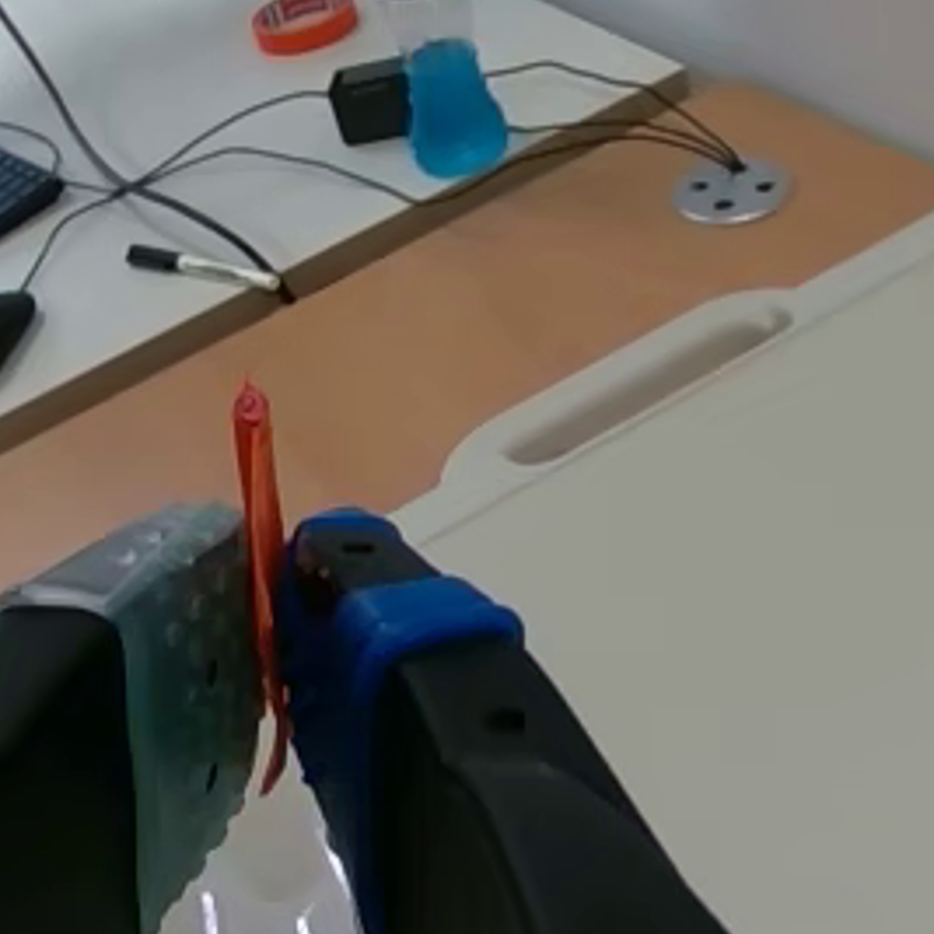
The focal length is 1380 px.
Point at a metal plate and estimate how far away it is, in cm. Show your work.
Pixel: (715, 197)
Edges: (676, 192), (788, 192)
Apparent span = 788 − 676 = 112 px
Physical span ≈ 7.0 cm
Depth = focal length × physical span ÷ apparent span = 1380 × 7.0 ÷ 112 = 86.2 cm
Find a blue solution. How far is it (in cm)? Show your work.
Pixel: (460, 134)
Edges: (454, 39), (463, 175)
Apparent span = √((463 − 454)² + (175 − 39)²) = 136 px
Physical span ≈ 8.9 cm
Depth = focal length × physical span ÷ apparent span = 1380 × 8.9 ÷ 136 = 90.3 cm
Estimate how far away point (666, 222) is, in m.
0.860
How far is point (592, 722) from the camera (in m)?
0.340
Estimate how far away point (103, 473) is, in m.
0.811
